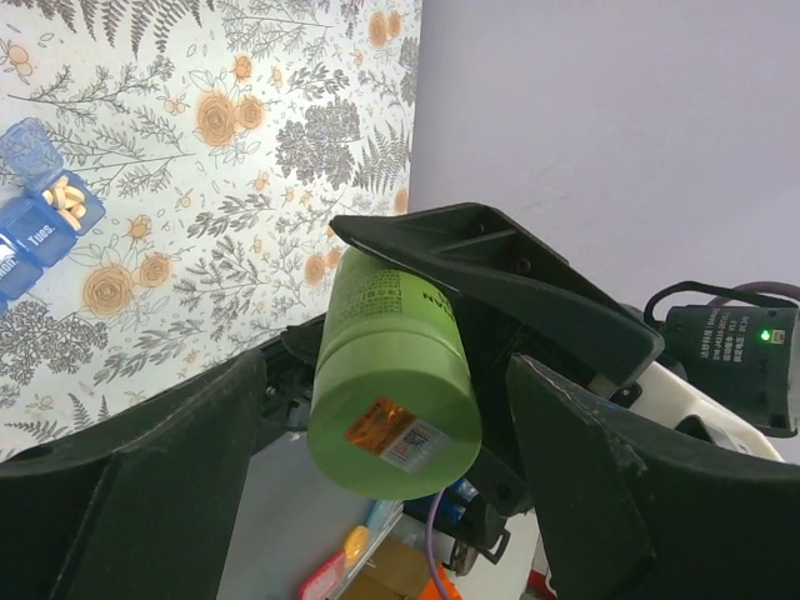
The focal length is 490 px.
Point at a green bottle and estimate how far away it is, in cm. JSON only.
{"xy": [395, 418], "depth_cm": 13.4}
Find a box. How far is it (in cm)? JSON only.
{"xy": [395, 574], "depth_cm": 228.0}
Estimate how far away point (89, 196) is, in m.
0.330
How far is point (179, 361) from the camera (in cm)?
45.3
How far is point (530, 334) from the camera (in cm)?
21.1
